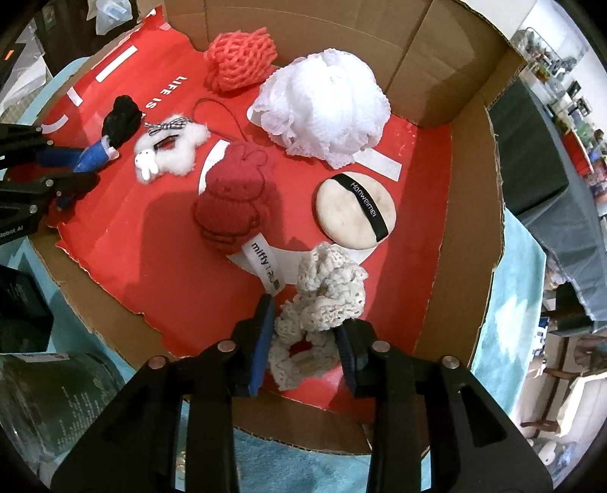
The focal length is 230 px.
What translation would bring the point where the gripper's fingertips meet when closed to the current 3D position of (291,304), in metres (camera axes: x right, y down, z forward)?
(-0.006, -0.006, -0.018)

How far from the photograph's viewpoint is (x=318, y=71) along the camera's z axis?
0.353 ft

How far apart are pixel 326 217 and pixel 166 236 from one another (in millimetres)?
102

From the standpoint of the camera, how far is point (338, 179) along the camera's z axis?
0.483ft

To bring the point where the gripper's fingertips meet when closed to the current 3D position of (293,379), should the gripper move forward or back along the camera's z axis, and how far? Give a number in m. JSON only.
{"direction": "back", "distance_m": 0.029}

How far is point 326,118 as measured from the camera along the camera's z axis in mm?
120

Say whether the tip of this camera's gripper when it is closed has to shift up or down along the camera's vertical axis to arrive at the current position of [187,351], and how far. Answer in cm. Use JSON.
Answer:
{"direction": "down", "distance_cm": 2.4}

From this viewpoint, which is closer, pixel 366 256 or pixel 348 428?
pixel 348 428

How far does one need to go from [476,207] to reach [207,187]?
0.148 m

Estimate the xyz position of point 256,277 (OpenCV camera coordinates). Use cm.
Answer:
(-2.6, 2.1, 13.4)

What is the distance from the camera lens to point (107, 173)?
0.452 ft

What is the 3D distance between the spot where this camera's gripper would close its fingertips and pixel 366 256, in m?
0.052

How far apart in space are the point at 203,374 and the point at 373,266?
0.386ft

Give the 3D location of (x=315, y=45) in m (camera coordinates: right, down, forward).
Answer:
(0.012, -0.180, 0.158)

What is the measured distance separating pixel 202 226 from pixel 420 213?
142 mm

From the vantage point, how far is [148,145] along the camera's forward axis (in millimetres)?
133

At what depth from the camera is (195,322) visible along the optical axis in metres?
0.120

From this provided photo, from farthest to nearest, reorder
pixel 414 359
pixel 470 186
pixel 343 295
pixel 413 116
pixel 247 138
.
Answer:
pixel 413 116 > pixel 247 138 > pixel 470 186 > pixel 343 295 > pixel 414 359

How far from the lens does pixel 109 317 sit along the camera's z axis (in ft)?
0.293

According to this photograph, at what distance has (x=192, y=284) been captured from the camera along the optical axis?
0.126 m

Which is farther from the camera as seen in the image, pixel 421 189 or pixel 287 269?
pixel 421 189

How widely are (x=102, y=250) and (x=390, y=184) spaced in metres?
0.218

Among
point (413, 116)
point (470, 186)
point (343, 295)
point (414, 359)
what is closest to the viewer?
point (414, 359)

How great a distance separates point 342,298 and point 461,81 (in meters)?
0.196

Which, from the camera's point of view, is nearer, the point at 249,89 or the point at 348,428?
the point at 348,428

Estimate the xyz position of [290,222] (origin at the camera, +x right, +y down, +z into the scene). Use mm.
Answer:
(-7, -12, 147)

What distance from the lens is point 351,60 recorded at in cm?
11.0
